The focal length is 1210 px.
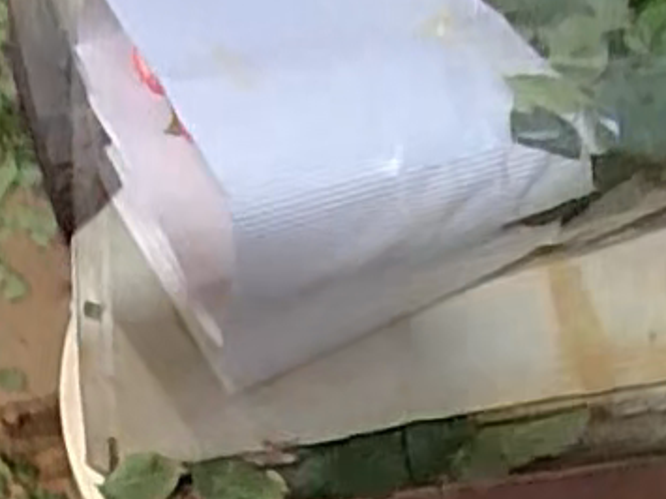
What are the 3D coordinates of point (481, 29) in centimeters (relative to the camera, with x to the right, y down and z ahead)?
(8.0, -11.9, 64.7)

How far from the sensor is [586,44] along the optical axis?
63.9cm

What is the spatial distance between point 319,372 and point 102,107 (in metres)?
0.19

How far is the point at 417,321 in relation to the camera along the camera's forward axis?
0.68 m

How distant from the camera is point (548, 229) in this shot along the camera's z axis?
2.146ft

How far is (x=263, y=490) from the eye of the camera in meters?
0.64

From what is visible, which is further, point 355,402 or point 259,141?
point 355,402

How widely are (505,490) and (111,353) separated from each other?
231 millimetres

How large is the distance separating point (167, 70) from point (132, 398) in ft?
0.61

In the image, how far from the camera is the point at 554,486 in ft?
2.06

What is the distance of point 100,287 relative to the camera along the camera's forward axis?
2.292 ft

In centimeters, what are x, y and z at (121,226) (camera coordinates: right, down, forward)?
(-13.1, -1.4, 74.6)

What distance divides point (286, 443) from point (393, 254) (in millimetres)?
125

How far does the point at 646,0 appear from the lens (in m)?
0.68

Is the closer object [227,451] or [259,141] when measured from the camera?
[259,141]

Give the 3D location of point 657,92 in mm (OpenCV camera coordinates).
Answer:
(170, -82, 627)

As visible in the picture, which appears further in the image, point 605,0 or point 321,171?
point 605,0

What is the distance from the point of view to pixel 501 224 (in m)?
0.63

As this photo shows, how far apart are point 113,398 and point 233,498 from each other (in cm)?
9.0

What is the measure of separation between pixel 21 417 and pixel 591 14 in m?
1.07

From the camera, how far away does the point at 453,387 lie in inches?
25.91
